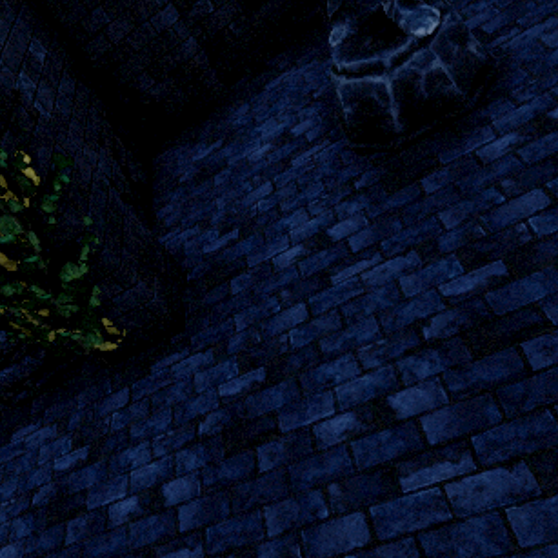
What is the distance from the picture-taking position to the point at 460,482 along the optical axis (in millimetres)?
2800

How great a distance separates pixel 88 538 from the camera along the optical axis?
3548 millimetres

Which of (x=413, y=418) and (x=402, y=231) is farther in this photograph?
(x=402, y=231)

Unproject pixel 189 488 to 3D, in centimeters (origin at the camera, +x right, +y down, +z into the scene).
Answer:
(-56, 129, 345)

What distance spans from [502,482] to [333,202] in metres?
2.39

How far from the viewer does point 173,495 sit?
137 inches

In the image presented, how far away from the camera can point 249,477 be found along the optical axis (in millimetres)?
3311

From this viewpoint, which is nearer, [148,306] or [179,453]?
[179,453]

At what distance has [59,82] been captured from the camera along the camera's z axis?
5147 mm

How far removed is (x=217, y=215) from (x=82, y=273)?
169cm

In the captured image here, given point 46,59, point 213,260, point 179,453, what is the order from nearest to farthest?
point 179,453
point 213,260
point 46,59

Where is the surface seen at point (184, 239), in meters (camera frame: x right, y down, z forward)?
(-0.87, -0.35, 5.20)

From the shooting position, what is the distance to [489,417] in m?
2.95

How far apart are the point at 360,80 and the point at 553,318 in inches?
85.0

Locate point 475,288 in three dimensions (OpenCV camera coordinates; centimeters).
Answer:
(105, 7, 346)

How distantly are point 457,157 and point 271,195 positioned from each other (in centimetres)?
145

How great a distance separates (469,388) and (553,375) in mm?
362

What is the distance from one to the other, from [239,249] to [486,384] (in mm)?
2258

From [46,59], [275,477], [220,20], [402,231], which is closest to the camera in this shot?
[275,477]

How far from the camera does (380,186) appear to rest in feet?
14.4

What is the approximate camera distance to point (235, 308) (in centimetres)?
429

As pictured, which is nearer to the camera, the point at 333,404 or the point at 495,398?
the point at 495,398

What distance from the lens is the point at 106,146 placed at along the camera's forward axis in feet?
17.9
